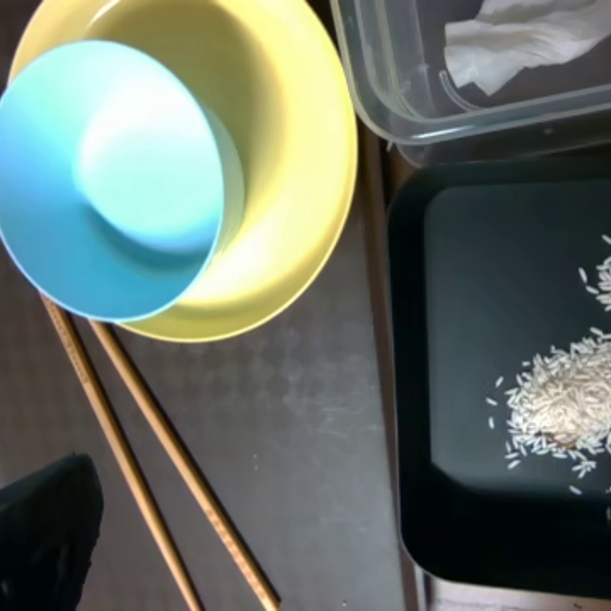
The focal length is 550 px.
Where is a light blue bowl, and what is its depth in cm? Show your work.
Pixel: (116, 187)
Edges: (19, 266), (191, 94)
Span in pixels = √((191 − 19)² + (266 − 94)²) = 243 px
Physical span ≈ 11.5 cm
Depth = focal length × physical span / span in pixels = 550 × 11.5 / 243 = 26.0 cm
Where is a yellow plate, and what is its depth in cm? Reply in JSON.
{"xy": [246, 50], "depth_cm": 25.9}
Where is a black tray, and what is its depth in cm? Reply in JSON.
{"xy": [496, 223], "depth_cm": 24.9}
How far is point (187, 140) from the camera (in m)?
0.274
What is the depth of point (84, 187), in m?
0.287
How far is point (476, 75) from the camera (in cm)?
21.9
